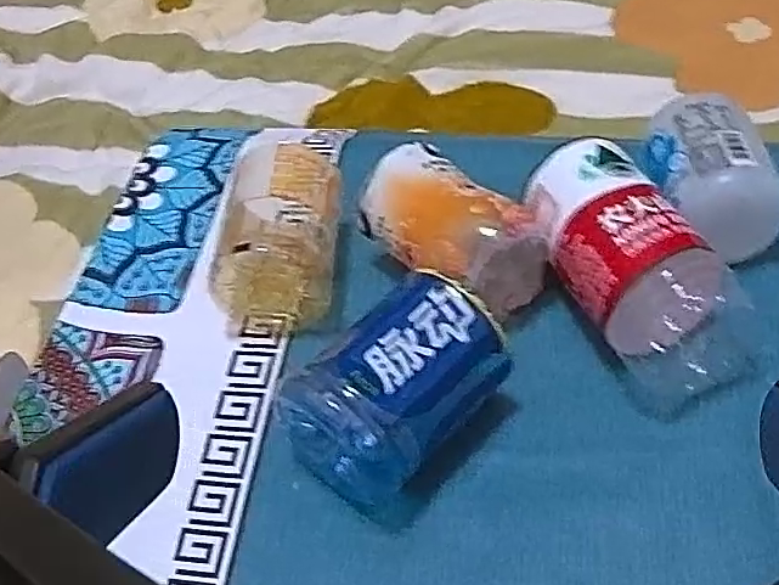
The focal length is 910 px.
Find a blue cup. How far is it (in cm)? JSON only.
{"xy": [404, 381], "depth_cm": 34.3}
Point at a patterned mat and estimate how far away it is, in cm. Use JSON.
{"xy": [148, 314], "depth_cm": 44.7}
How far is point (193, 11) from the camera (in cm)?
105.6
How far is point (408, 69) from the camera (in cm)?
92.8
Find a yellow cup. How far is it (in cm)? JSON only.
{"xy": [278, 241], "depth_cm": 40.5}
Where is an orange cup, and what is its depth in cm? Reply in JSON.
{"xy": [452, 217], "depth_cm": 41.2}
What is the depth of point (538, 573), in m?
0.34
